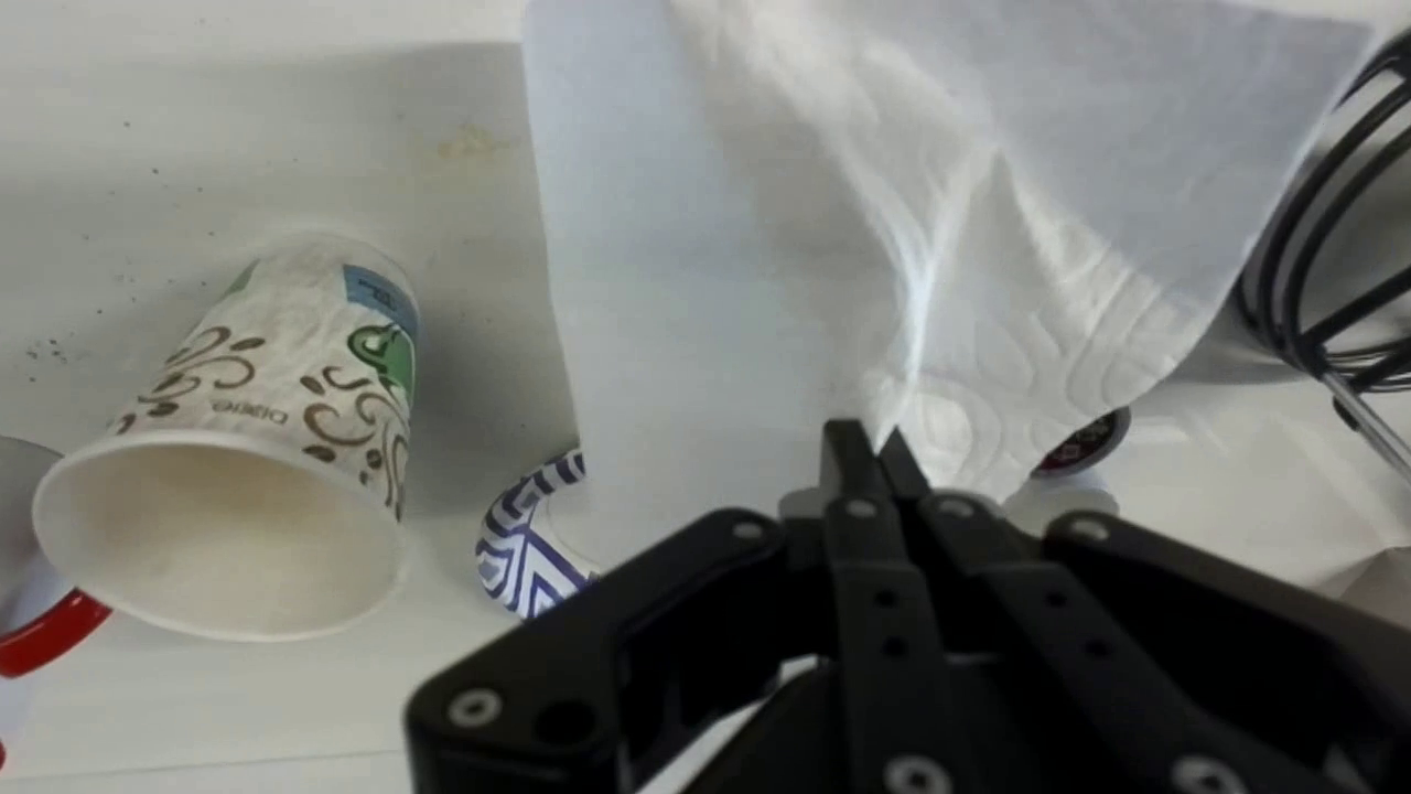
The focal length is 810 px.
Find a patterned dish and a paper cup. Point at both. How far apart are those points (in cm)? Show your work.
Patterned dish: pixel (528, 550), depth ≈ 38.0 cm
Paper cup: pixel (281, 385), depth ≈ 21.5 cm
Offset across the image ≈ 8.0 cm
Depth offset = 38.0 - 21.5 = 16.5 cm
Straight-line distance = √(offset across the image² + depth offset²) = √(8.0² + 16.5²) = 18.3 cm
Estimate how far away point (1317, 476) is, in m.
0.426
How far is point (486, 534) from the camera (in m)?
0.341
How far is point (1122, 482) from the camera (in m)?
0.414
